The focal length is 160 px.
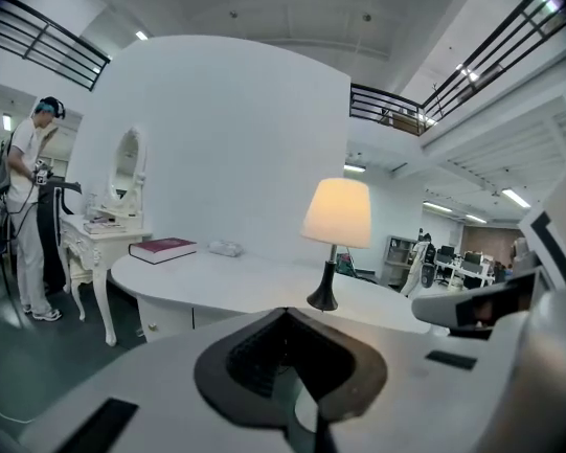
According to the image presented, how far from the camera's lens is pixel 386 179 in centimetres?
333.5

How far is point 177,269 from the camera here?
515 millimetres

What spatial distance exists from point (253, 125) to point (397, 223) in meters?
3.857

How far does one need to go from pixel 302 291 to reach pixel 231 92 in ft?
4.226

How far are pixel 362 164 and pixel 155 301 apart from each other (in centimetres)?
413.5

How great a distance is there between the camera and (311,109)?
0.846 meters

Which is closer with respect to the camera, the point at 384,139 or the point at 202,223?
the point at 202,223

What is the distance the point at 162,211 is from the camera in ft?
3.167

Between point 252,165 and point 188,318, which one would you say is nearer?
point 188,318

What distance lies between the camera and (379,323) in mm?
354

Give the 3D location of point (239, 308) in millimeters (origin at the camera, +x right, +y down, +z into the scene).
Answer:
(-111, 207, 366)

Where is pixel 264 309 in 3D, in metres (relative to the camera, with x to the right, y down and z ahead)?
(-0.049, 0.216, 0.382)

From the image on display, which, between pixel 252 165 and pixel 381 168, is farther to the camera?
pixel 381 168

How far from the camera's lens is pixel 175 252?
617mm

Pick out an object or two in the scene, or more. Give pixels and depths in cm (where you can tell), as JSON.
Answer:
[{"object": "person", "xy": [26, 205]}, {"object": "lamp", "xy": [337, 211], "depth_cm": 36.9}]

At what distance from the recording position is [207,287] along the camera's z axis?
0.440 m

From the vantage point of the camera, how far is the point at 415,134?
2.136 metres

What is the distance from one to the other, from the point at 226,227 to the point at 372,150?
2767 mm
